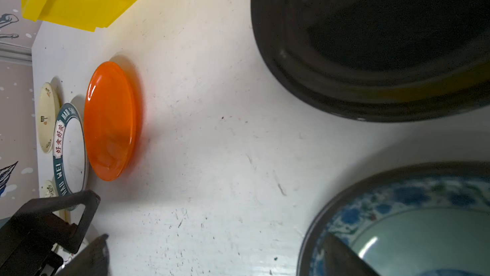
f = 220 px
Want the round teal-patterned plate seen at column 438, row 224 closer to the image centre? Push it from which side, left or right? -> right
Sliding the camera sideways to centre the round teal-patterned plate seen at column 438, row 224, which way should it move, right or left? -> right
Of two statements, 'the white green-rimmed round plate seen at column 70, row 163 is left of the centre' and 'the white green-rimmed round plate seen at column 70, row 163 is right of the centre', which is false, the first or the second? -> the second
